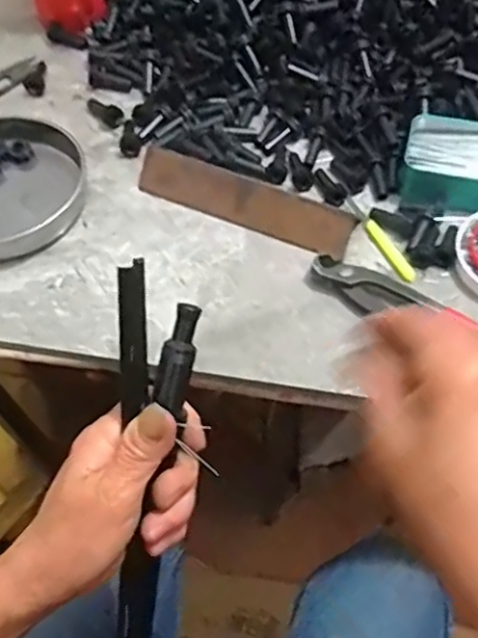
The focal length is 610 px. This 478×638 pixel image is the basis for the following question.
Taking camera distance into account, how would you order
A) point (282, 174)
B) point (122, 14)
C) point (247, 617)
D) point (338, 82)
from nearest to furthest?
1. point (282, 174)
2. point (338, 82)
3. point (122, 14)
4. point (247, 617)

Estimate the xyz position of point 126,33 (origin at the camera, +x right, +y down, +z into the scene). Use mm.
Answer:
(-108, -280, 651)

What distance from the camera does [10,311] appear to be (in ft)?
1.56

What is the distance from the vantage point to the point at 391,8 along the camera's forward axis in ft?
2.04

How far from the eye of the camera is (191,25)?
24.52 inches

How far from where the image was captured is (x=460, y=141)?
0.52 m

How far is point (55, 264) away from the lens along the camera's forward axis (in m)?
0.50

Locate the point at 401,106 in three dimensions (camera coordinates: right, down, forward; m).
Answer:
(0.147, -0.189, 0.560)

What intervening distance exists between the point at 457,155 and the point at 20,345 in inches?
15.03

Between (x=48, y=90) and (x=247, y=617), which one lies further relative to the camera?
(x=247, y=617)

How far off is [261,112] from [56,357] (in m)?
0.29

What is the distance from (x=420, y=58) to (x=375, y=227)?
21.2cm

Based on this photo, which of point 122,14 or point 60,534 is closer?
point 60,534

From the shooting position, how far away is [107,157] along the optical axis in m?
0.57

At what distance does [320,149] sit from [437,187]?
0.11m

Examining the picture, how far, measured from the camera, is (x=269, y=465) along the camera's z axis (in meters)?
1.11

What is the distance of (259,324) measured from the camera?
45.8cm

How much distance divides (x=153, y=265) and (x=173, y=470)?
207 millimetres

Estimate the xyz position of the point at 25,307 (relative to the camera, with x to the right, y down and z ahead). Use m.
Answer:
(-0.157, -0.007, 0.477)

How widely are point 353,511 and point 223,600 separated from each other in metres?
0.36

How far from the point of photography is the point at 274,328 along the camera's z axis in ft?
1.49

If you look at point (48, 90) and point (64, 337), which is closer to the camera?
point (64, 337)

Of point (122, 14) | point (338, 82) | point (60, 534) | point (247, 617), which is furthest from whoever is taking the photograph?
point (247, 617)
